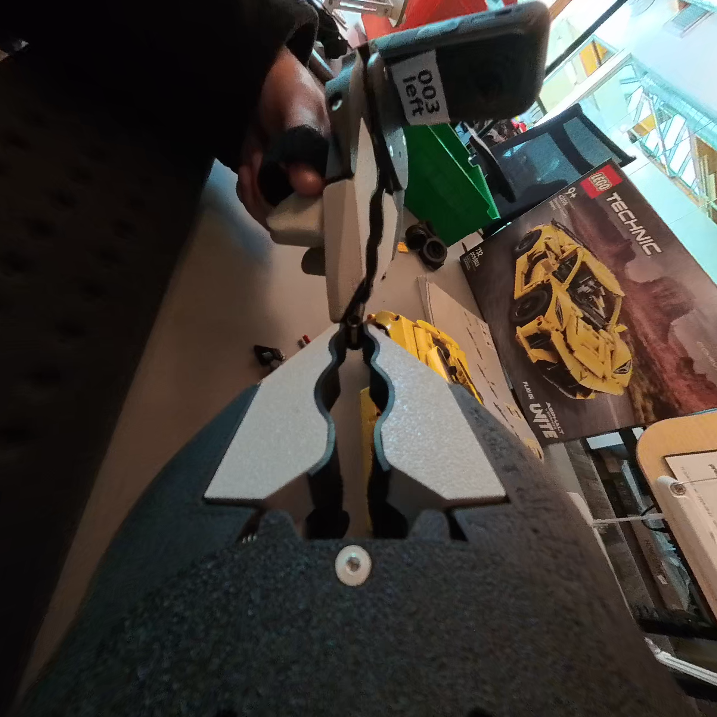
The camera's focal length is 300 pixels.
What distance separates the booklet at column 461, row 322 from the green bin at column 438, row 186?
[1] 6.0cm
[2] 3.1cm
[3] 11.7cm
[4] 22.9cm

[4] 22.9cm

Need to know the nearer one: the pin at column 353, row 330 or the green bin at column 438, row 186.
[1] the green bin
[2] the pin

[2] the pin

Which lies at the greater depth: the surface at column 713, row 189 or the booklet at column 461, row 322?
[1] the surface at column 713, row 189
[2] the booklet at column 461, row 322

[1] the surface at column 713, row 189

